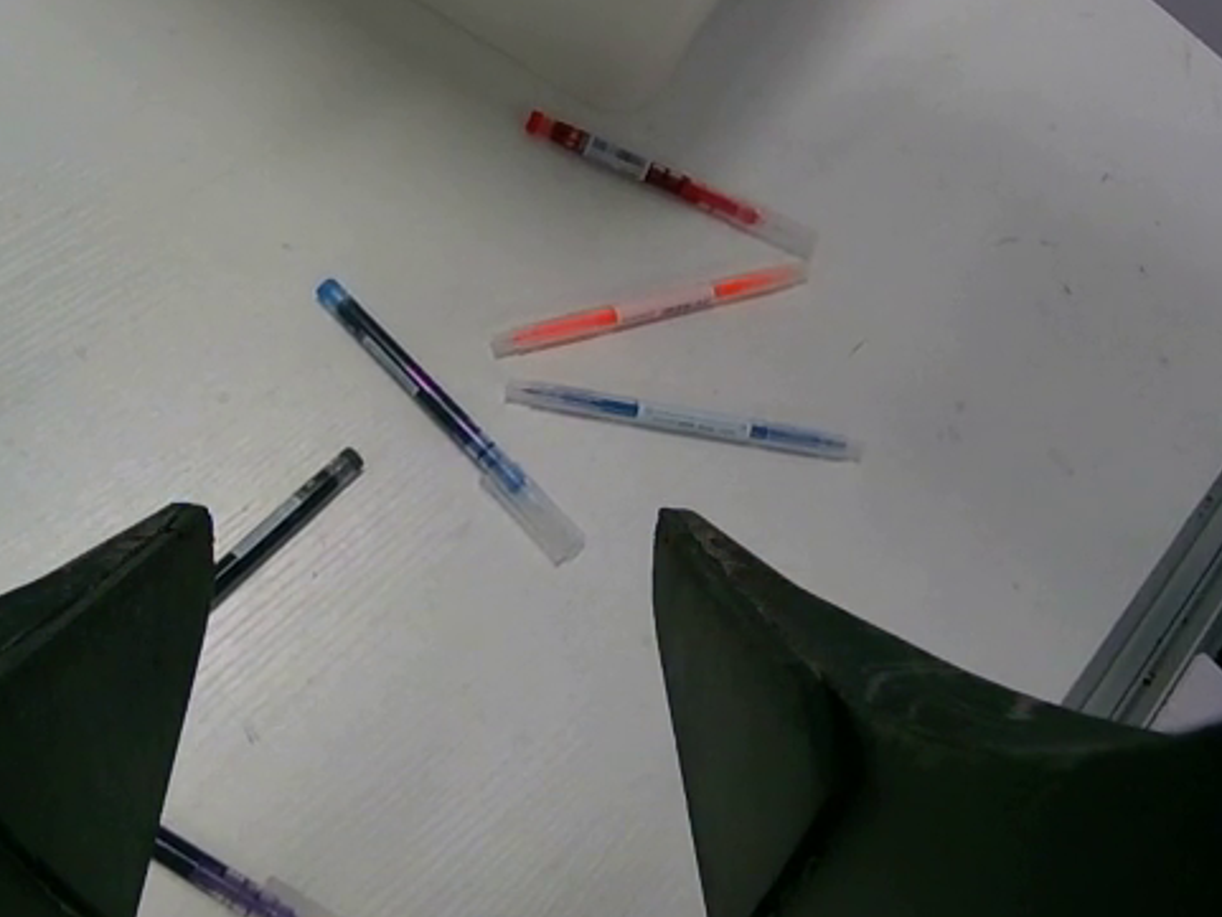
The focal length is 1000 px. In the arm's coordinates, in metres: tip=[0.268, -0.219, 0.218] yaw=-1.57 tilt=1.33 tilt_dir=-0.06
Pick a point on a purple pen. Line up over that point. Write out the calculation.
Purple pen: pixel (268, 910)
Spot straight below the gripper: (312, 721)
Gap right in the picture: about -0.010 m
Gap up in the picture: about -0.058 m
Picture right, in the arm's axes = (cos(yaw), sin(yaw)) = (cos(-1.57), sin(-1.57)) = (0.001, -1.000)
Picture up, in the arm's axes = (-sin(yaw), cos(yaw)) = (1.000, 0.001)
Move = gap right * picture right + gap up * picture up = -0.010 * (0.001, -1.000) + (-0.058) * (1.000, 0.001) = (-0.058, 0.010) m
New position = tip + move = (0.268, -0.219) + (-0.058, 0.010) = (0.210, -0.209) m
Length of the move = sqrt((-0.058)^2 + 0.010^2) = 0.059 m
Already lined up (within 0.02 m)? 0.059 >= 0.02, so no
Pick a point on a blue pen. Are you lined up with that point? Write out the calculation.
Blue pen: pixel (445, 387)
Spot straight below the gripper: (312, 721)
Gap right in the picture: about 0.044 m
Gap up in the picture: about 0.127 m
Picture right, in the arm's axes = (cos(yaw), sin(yaw)) = (cos(-1.57), sin(-1.57)) = (0.001, -1.000)
Picture up, in the arm's axes = (-sin(yaw), cos(yaw)) = (1.000, 0.001)
Move = gap right * picture right + gap up * picture up = 0.044 * (0.001, -1.000) + 0.127 * (1.000, 0.001) = (0.127, -0.044) m
New position = tip + move = (0.268, -0.219) + (0.127, -0.044) = (0.395, -0.263) m
Length of the move = sqrt(0.127^2 + (-0.044)^2) = 0.134 m
Lined up (within 0.02 m)? 0.134 >= 0.02, so no
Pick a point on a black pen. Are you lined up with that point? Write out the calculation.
Black pen: pixel (288, 516)
Spot straight below the gripper: (312, 721)
Gap right in the picture: about -0.013 m
Gap up in the picture: about 0.068 m
Picture right, in the arm's axes = (cos(yaw), sin(yaw)) = (cos(-1.57), sin(-1.57)) = (0.001, -1.000)
Picture up, in the arm's axes = (-sin(yaw), cos(yaw)) = (1.000, 0.001)
Move = gap right * picture right + gap up * picture up = -0.013 * (0.001, -1.000) + 0.068 * (1.000, 0.001) = (0.068, 0.013) m
New position = tip + move = (0.268, -0.219) + (0.068, 0.013) = (0.336, -0.206) m
Length of the move = sqrt(0.068^2 + 0.013^2) = 0.069 m
Lined up (within 0.02 m)? 0.069 >= 0.02, so no
